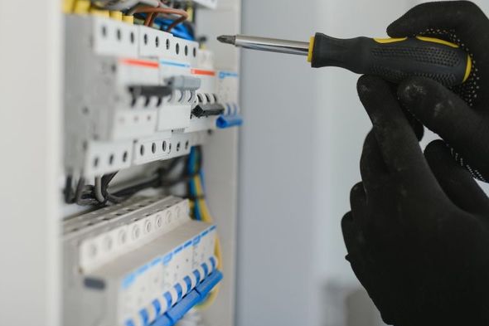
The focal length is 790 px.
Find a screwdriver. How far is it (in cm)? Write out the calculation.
Position in the image: (374, 55)
Edge pixels: (217, 38), (471, 65)
Size in the image = sqrt((471 - 217)^2 + (65 - 38)^2) = 255 px
Physical size: about 19.5 cm
Depth = focal length * physical size / size in the image = 790 * 19.5 / 255 = 60.4 cm
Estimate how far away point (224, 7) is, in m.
0.77
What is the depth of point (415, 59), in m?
0.60
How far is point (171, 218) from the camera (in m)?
0.69
